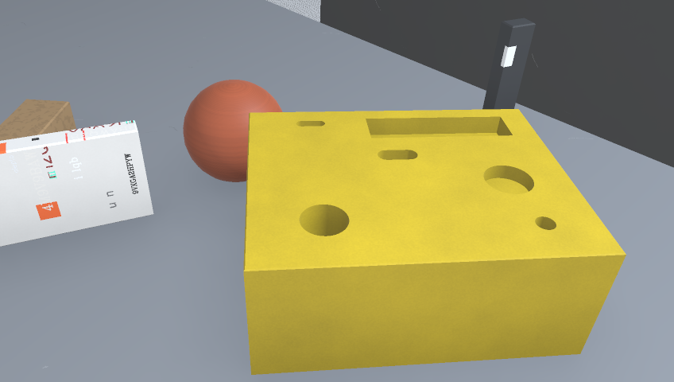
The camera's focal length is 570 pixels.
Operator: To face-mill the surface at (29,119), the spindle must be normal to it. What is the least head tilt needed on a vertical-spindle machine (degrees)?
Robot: 0
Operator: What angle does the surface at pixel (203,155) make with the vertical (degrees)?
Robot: 1
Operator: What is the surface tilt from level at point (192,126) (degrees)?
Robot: 64
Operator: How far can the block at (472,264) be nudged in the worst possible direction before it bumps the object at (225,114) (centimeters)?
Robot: 0.4
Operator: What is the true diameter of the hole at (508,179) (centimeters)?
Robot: 2.1
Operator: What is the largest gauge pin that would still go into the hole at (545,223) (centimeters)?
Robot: 0.8
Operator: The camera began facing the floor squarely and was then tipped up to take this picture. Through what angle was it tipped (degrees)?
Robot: 54
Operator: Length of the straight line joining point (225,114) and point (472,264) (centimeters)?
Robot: 15.3
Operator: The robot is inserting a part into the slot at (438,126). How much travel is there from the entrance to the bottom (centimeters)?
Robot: 0.9
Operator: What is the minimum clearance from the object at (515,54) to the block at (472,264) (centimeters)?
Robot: 8.0
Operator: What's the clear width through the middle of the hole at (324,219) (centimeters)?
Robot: 1.9
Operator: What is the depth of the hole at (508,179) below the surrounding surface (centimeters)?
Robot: 0.7
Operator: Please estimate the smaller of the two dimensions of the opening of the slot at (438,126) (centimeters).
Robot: 1.8
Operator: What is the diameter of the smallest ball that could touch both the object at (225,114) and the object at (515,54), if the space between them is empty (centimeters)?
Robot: 14.6
